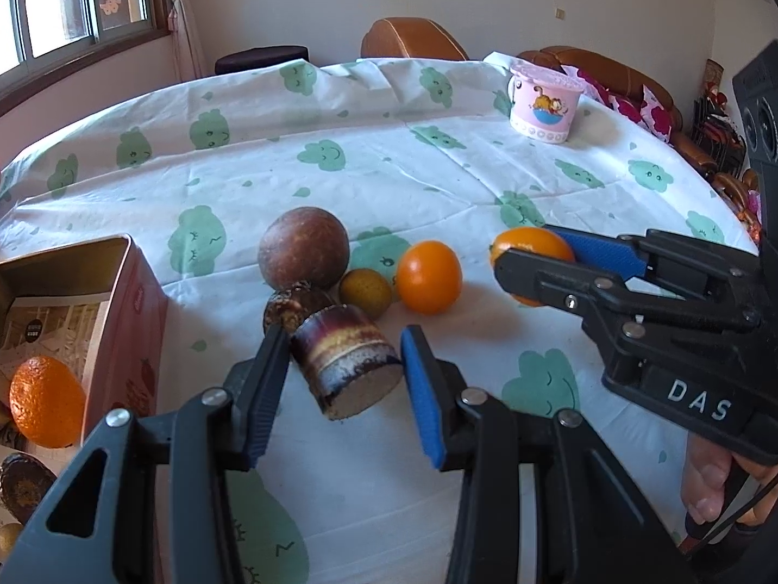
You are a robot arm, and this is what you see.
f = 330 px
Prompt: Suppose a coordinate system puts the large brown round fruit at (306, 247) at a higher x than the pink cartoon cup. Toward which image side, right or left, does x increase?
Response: left

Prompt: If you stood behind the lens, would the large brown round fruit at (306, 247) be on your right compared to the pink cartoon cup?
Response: no

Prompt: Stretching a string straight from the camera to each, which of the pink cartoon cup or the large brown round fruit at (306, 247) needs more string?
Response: the pink cartoon cup

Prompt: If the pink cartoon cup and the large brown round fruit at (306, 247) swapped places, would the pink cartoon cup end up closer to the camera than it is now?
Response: yes

